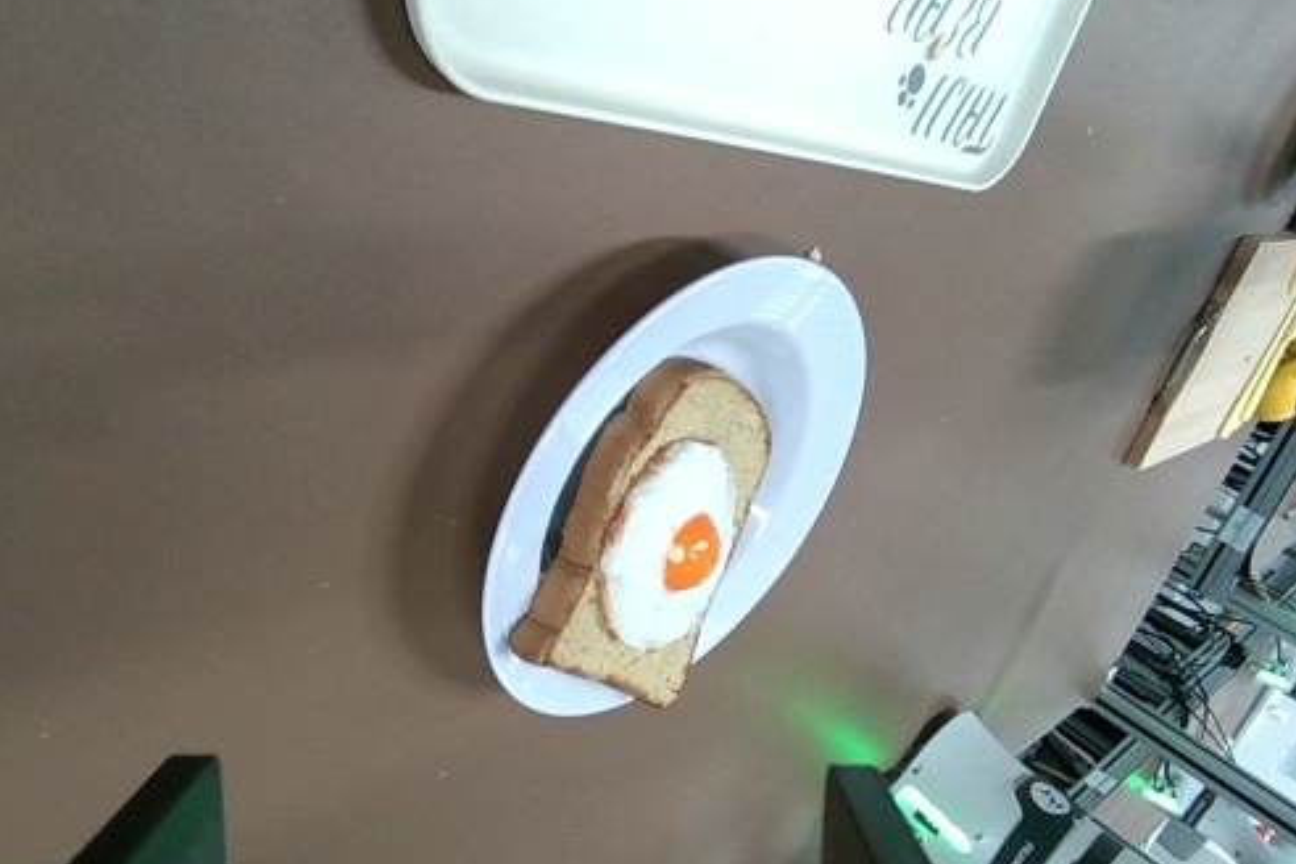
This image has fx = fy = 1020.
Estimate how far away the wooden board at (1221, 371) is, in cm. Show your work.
Physical size: about 24.1 cm
Edges: (1176, 455), (1295, 238)
Size in the image = sqrt((1295 - 1176)^2 + (455 - 238)^2) = 247 px
Depth = focal length * physical size / size in the image = 1020 * 24.1 / 247 = 99.5 cm
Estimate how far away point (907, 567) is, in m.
0.736
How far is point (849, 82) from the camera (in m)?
0.416
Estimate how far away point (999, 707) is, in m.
1.155
